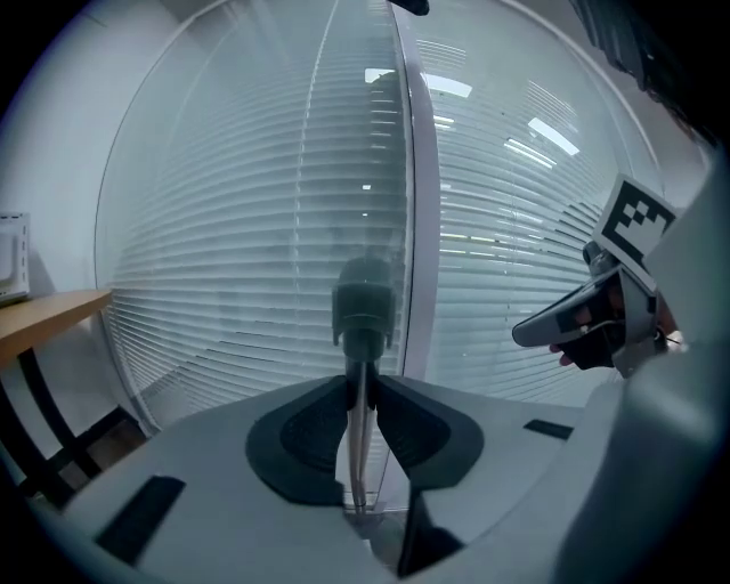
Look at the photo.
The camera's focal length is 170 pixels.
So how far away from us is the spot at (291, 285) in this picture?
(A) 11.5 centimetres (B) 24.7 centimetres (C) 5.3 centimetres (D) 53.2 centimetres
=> (B) 24.7 centimetres
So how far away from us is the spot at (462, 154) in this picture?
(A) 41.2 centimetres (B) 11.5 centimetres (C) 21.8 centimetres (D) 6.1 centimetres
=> (C) 21.8 centimetres
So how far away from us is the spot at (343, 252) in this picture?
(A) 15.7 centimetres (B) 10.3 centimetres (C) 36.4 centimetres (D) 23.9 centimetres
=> (D) 23.9 centimetres
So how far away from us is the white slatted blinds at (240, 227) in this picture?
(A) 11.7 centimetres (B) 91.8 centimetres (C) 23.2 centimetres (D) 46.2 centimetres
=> (C) 23.2 centimetres
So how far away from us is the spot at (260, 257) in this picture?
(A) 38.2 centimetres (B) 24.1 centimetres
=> (B) 24.1 centimetres
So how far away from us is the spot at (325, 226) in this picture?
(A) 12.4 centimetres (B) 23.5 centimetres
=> (B) 23.5 centimetres
